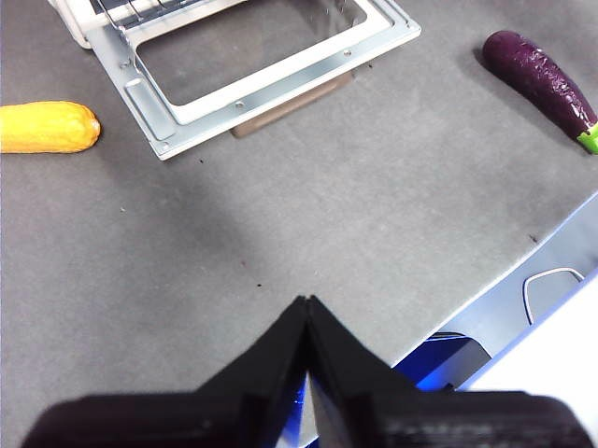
Prompt: After a vertical flip (top swapped with bottom), which half of the image would the dark purple eggplant be in, left or right?
Response: right

Prompt: Does the dark purple eggplant appear somewhere other than right of the photo's centre?
Response: no

